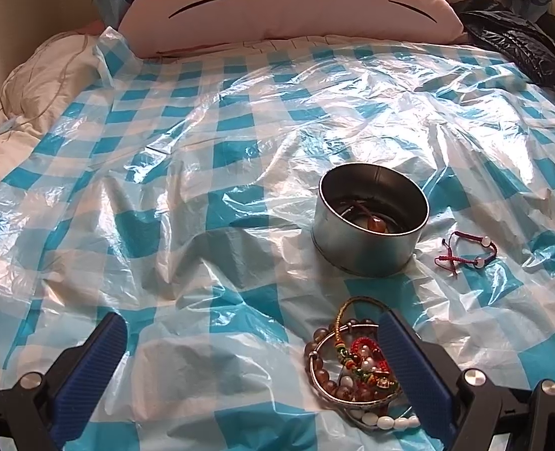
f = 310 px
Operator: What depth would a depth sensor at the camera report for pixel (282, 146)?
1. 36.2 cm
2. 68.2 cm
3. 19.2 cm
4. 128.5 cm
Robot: 1
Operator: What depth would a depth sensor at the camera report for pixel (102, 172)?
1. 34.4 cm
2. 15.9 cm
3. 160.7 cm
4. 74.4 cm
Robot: 1
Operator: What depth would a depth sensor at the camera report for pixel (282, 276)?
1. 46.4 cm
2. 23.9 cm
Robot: 2
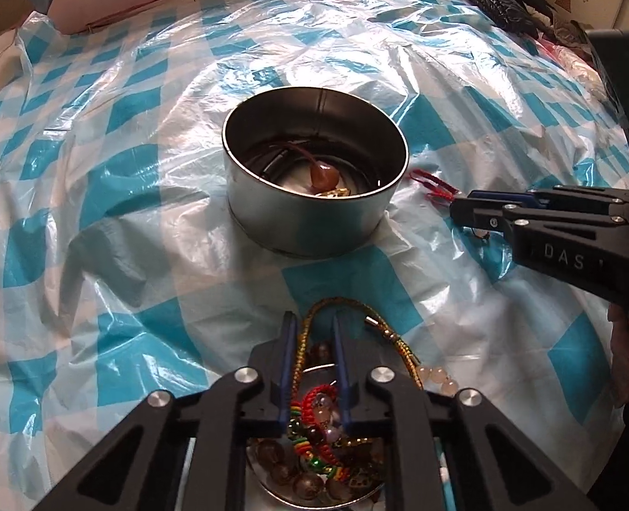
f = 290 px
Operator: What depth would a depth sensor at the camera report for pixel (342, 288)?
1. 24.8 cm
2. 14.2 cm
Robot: 2
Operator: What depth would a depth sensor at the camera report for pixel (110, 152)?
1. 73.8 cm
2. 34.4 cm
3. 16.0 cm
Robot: 3
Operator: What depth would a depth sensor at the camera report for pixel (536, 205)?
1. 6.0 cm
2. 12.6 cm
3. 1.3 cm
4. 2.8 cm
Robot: 2
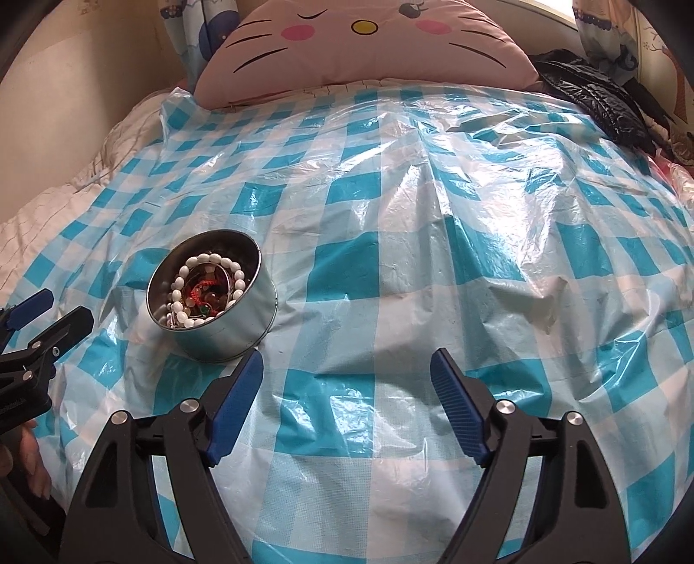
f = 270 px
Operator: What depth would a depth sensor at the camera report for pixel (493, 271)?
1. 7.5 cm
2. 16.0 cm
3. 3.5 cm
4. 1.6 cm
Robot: 2
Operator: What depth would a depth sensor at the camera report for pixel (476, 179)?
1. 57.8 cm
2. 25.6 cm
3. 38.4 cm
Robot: 2
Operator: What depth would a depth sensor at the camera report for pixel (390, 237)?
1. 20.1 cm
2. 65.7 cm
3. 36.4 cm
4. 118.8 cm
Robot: 1
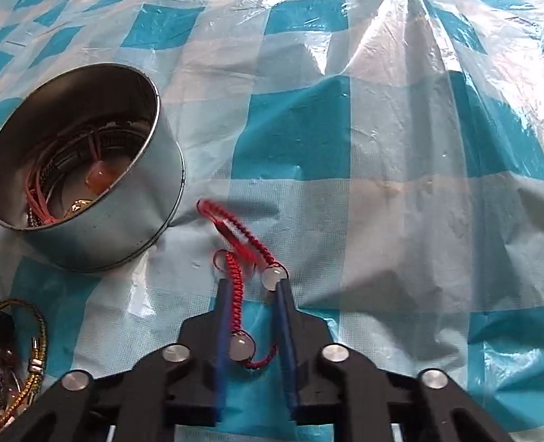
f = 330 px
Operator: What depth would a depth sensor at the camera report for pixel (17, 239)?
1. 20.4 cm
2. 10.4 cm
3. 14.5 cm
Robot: 3
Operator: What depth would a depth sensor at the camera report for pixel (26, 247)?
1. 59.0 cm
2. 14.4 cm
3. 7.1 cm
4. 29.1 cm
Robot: 2
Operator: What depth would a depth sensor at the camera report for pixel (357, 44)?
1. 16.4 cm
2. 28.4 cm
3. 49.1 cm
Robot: 1
